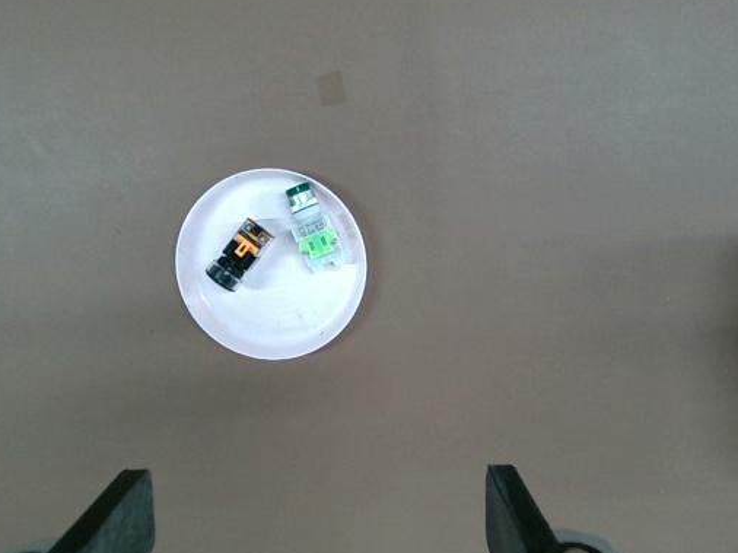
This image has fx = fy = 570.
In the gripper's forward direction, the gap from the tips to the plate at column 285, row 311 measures 400 mm.
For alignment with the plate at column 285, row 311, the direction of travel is left.
